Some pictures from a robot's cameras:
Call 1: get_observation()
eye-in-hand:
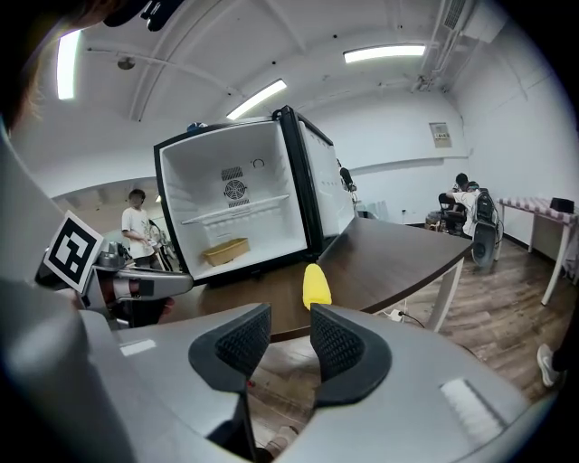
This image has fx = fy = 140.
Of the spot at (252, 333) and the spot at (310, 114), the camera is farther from the spot at (310, 114).
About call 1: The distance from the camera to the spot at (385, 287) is 23 cm.
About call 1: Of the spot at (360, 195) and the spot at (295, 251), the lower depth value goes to the spot at (295, 251).
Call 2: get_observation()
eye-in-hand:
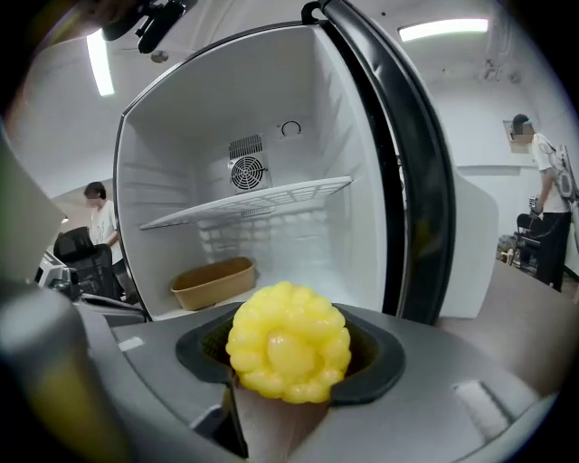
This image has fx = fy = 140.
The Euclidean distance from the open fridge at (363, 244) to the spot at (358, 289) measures 6 cm.
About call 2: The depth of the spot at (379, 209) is 10 cm.
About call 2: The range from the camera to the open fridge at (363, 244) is 14 cm.
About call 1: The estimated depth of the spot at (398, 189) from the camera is 237 cm.
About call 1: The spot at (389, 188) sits 244 cm from the camera.
